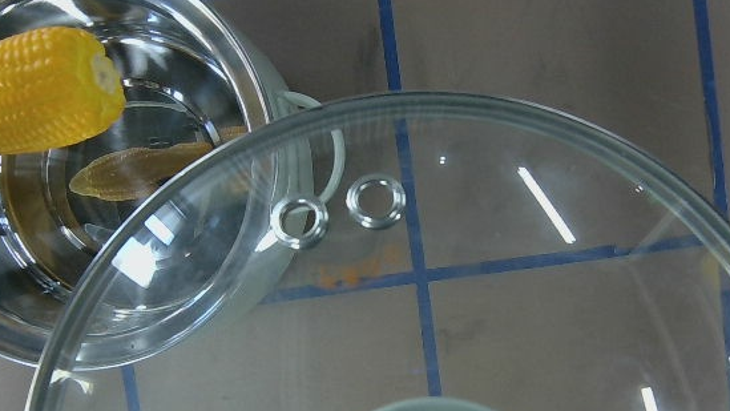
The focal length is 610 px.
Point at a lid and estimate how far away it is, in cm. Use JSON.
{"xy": [504, 260], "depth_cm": 46.7}
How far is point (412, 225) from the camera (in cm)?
39.4
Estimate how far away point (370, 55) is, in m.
0.465
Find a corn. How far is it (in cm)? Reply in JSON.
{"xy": [40, 91], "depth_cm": 30.2}
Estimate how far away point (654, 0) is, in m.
0.458
